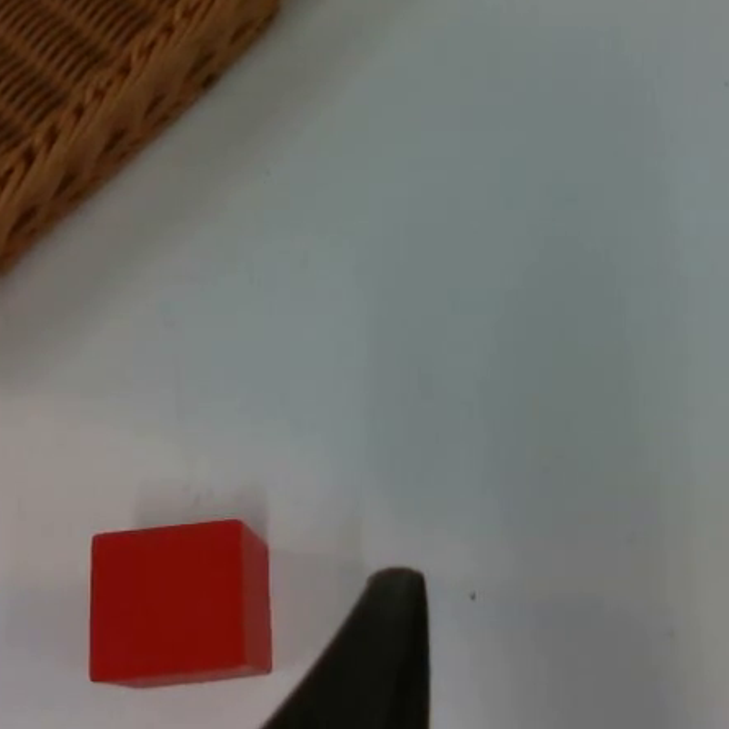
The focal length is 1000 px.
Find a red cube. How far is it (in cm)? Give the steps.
Pixel: (181, 598)
Opposite edges: (88, 606), (268, 600)
Size in pixels = √((268 - 88)² + (606 - 600)²) = 180 px
True size ≈ 6.1 cm
Distance from the camera = focal length · true size / size in pixels = 1000 · 6.1 / 180 = 33.9 cm
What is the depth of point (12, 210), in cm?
37.6
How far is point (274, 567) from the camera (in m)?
0.377
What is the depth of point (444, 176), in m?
0.440
